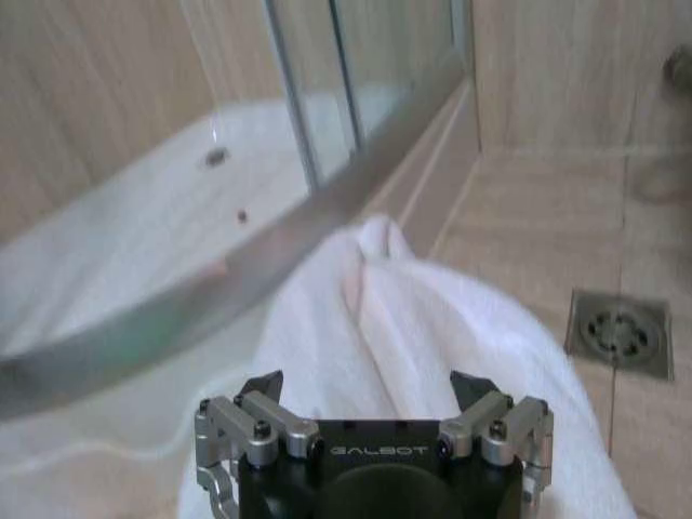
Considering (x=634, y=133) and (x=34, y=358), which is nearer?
(x=34, y=358)

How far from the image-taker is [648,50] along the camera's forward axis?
2.140ft

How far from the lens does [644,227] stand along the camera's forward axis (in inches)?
25.56

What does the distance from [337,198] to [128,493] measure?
0.425m

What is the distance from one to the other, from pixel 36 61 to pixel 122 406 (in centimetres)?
76.4

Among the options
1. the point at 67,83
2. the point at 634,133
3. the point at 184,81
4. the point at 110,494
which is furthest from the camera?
the point at 184,81

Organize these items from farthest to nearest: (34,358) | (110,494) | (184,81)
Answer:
(184,81) > (110,494) > (34,358)

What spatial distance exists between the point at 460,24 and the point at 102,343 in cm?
79.5

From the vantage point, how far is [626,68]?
2.236 feet

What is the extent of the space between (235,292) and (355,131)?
25.2cm

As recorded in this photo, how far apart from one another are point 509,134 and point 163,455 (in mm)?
870

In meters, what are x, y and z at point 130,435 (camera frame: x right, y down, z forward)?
(-0.281, 0.164, 0.448)

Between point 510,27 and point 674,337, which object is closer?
point 674,337

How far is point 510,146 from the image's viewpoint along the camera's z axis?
0.876 meters

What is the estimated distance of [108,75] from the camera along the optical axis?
36.53 inches

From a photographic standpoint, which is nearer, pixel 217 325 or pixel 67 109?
pixel 217 325

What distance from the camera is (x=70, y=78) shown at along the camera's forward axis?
2.839 ft

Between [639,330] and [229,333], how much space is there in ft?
1.972

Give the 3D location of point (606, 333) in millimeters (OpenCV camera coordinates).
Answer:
(400, 80, 542)

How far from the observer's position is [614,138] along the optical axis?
2.469ft

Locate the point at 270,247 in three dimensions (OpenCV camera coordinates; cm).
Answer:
(-10.0, -1.7, 44.7)

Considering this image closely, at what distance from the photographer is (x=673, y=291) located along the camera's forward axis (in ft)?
1.838

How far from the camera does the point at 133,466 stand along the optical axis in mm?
464
